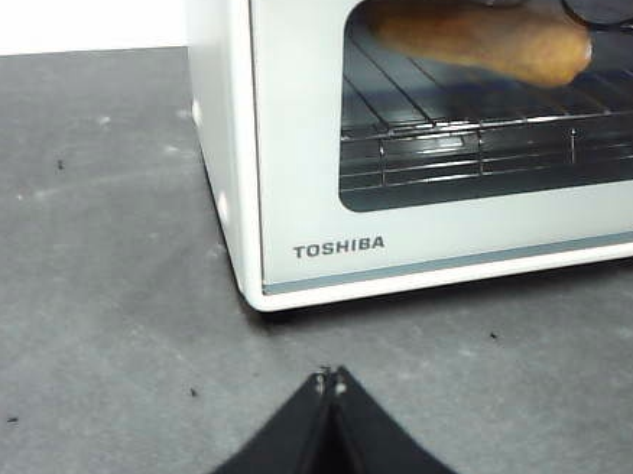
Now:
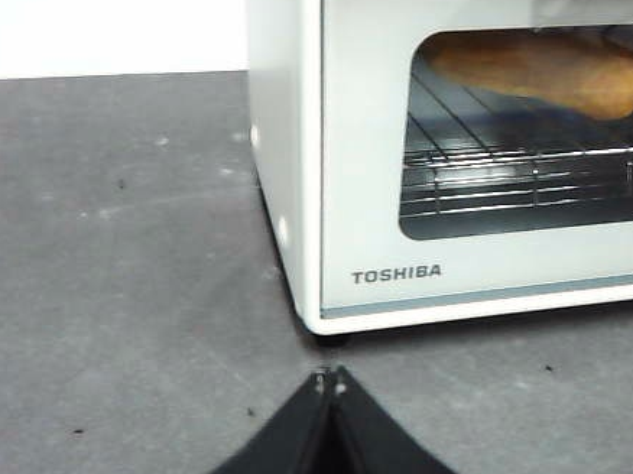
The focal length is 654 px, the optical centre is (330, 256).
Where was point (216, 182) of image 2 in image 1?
[159, 161]
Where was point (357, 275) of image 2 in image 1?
[299, 249]
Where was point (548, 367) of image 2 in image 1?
[492, 335]
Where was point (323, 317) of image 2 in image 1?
[265, 293]
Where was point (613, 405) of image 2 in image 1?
[556, 370]
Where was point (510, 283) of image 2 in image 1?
[454, 254]
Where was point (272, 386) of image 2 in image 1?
[216, 365]
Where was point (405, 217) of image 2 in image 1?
[347, 190]
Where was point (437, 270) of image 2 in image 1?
[380, 242]
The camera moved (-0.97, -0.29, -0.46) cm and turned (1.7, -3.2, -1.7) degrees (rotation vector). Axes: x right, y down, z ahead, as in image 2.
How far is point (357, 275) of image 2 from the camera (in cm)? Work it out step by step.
Match in image 1: (299, 249)
Lens distortion: small
Without the rotation = (299, 249) rotated by (-1.7, 3.2, 1.7) degrees = (335, 268)
Disparity in x = 335 - 357 = -22 px
Pixels from centre = 335 - 330 = 5 px
Depth = (focal length · move right - pixels from centre · move ahead) / disparity = (654 · (-0.97) - 5 · (-0.46)) / (-22) = (-634.38 - (-2.3)) / (-22) = -632.08 / (-22) = 28.7 cm
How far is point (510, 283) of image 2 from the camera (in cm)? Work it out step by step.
Match in image 1: (454, 254)
Lens distortion: small
Without the rotation = (454, 254) rotated by (-1.7, 3.2, 1.7) degrees = (492, 278)
Disparity in x = 492 - 510 = -18 px
Pixels from centre = 492 - 330 = 162 px
Depth = (focal length · move right - pixels from centre · move ahead) / disparity = (654 · (-0.97) - 162 · (-0.46)) / (-18) = (-634.38 - (-74.52)) / (-18) = -559.86 / (-18) = 31.1 cm
